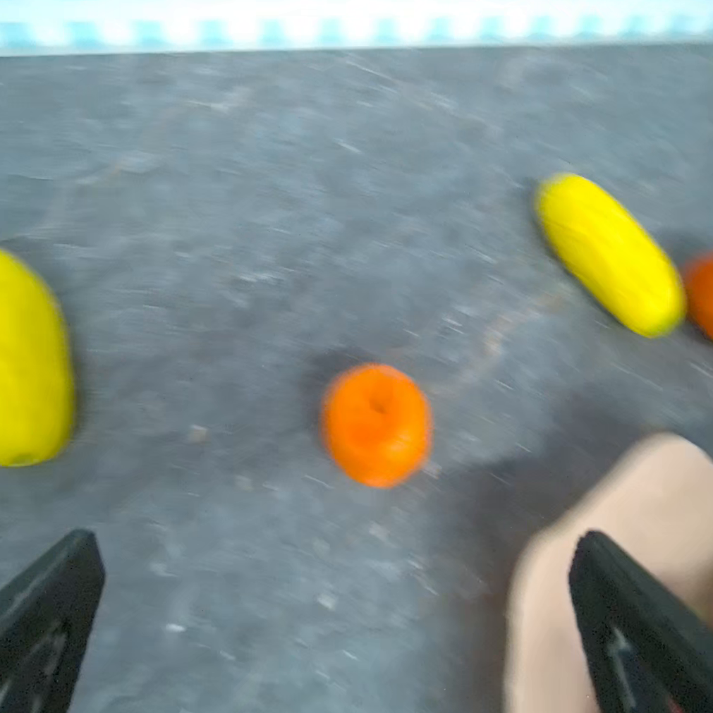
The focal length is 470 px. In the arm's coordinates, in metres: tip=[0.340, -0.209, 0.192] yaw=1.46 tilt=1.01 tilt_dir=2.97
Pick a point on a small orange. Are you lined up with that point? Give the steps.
Small orange: pixel (375, 424)
Where the gripper would land, going straight down: (290, 586)
Offset right in the image: about 0.042 m
Offset up in the image: about 0.070 m
Image right, in the arm's axes = (cos(yaw), sin(yaw)) = (cos(1.46), sin(1.46)) = (0.111, 0.994)
Image up, in the arm's axes = (-sin(yaw), cos(yaw)) = (-0.994, 0.111)
Move = offset right * image right + offset up * image up = 0.042 * (0.111, 0.994) + 0.070 * (-0.994, 0.111) = (-0.065, 0.050) m
New position = tip + move = (0.340, -0.209) + (-0.065, 0.050) = (0.275, -0.159) m
Distance to move = sqrt((-0.065)^2 + 0.050^2) = 0.082 m
Lined up (within 0.02 m)? 0.082 >= 0.02, so no
